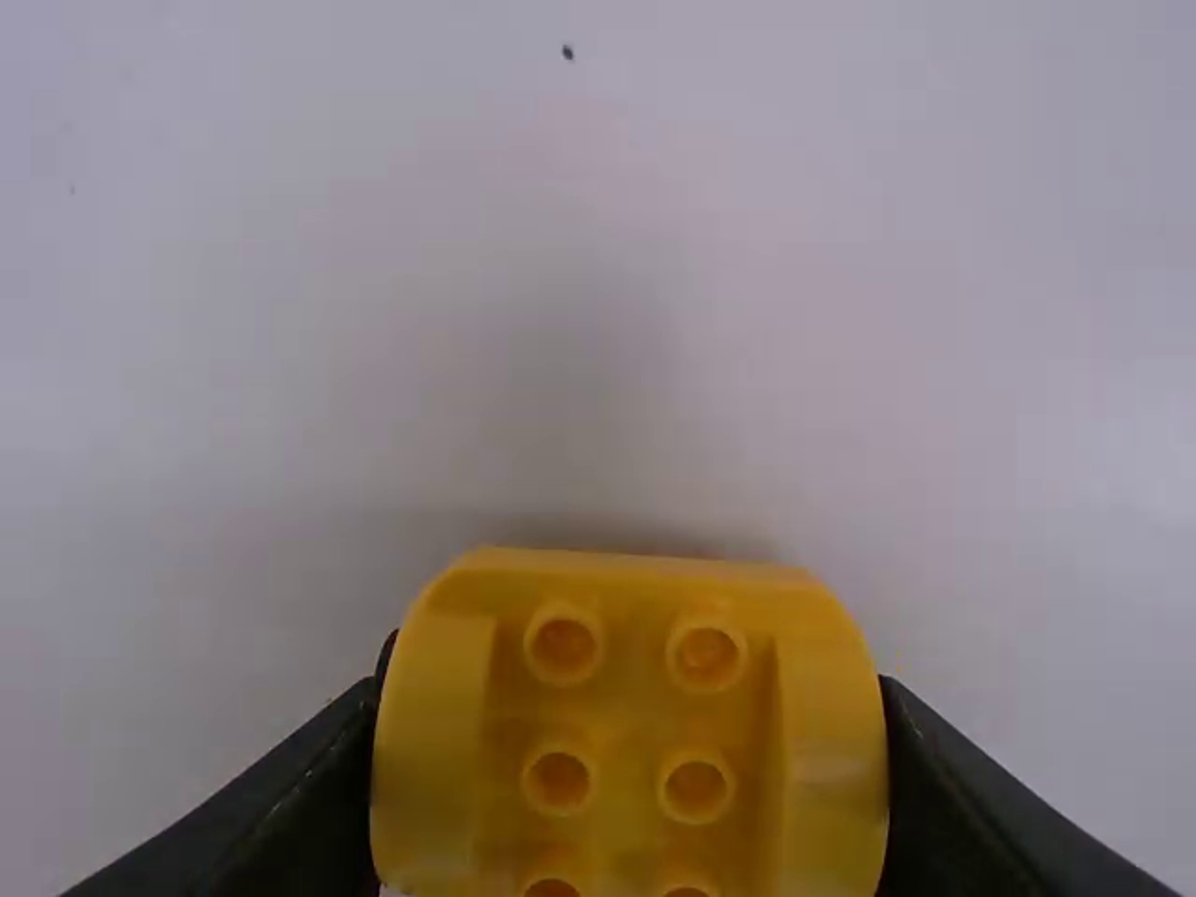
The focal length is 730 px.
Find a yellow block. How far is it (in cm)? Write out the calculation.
Pixel: (608, 727)
Endpoints: (378, 723), (882, 723)
Size in the image = 882 − 378 = 504 px
Physical size ≈ 5.4 cm
Depth = focal length × physical size ÷ size in the image = 730 × 5.4 ÷ 504 = 7.8 cm
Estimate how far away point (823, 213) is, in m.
0.103
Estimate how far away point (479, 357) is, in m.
0.100
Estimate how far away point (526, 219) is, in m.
0.098
